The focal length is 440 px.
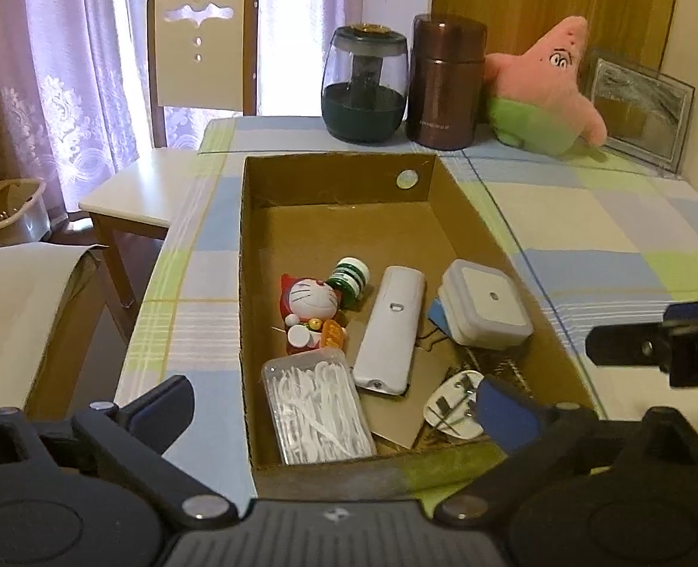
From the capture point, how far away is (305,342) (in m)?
0.304

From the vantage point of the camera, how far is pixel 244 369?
0.809 ft

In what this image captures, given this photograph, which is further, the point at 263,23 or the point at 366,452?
the point at 263,23

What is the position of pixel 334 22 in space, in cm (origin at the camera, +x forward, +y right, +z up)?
(131.2, -4.3, 87.7)

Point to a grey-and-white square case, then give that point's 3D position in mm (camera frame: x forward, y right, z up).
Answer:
[488,302], at (301, 98, -14)

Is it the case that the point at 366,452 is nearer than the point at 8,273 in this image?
Yes

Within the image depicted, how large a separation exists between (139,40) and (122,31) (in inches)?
2.94

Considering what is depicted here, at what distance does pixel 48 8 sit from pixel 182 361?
1.544 m

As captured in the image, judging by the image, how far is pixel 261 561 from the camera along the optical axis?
49 mm

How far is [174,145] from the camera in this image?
1.401 meters

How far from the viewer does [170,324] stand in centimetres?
35.1

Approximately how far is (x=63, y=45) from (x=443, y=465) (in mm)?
1692

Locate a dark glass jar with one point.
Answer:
(363,86)

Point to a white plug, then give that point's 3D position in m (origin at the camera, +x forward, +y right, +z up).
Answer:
[452,406], at (0.288, 0.071, -0.084)

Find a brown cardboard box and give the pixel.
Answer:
(254, 264)

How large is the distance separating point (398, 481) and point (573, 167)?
22.78 inches

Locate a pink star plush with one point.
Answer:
[544,86]

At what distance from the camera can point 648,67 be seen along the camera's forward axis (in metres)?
0.587

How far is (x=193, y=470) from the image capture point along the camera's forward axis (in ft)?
0.854

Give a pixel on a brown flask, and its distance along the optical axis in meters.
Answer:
(446, 80), 0.562 meters

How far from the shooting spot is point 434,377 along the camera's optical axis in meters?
0.321

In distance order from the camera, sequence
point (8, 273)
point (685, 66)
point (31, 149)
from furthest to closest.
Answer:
1. point (31, 149)
2. point (8, 273)
3. point (685, 66)

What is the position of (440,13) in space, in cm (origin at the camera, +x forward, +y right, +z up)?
(56.1, 14.0, 39.8)
